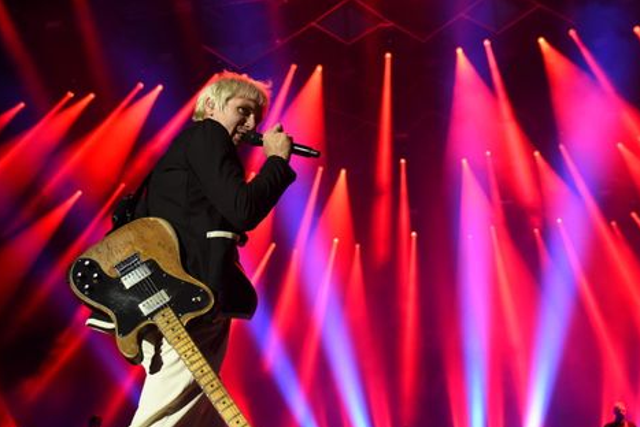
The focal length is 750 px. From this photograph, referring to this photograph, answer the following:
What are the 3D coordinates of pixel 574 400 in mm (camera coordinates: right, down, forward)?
(4470, 3282, 13447)

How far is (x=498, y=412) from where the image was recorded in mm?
13373

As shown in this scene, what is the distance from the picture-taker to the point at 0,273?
11208 millimetres

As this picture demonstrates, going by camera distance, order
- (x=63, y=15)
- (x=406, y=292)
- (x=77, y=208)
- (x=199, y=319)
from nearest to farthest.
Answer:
(x=199, y=319)
(x=63, y=15)
(x=77, y=208)
(x=406, y=292)

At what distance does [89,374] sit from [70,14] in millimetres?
7077

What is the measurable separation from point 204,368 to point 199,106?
0.88 m

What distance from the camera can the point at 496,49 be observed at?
9.25 m

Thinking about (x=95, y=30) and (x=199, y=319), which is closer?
(x=199, y=319)

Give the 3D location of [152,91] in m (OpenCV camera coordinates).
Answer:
(-2.20, -1.61, 9.73)

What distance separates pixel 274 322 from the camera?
13.8 metres

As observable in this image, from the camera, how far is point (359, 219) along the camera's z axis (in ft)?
41.2

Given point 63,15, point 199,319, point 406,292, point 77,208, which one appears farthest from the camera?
point 406,292

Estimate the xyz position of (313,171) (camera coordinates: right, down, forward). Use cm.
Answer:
(-11, -65, 1163)

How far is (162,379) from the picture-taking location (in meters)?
1.85

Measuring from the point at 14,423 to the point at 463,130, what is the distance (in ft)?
27.7

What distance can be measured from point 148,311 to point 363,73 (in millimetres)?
8070

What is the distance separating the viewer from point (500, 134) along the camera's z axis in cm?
1074

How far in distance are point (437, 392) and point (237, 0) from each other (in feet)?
27.6

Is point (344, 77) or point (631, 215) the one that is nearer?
point (344, 77)

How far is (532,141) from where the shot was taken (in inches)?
428

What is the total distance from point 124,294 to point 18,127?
28.5 ft

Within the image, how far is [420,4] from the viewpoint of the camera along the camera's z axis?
8.44m

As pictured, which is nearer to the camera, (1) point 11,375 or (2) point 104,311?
(2) point 104,311
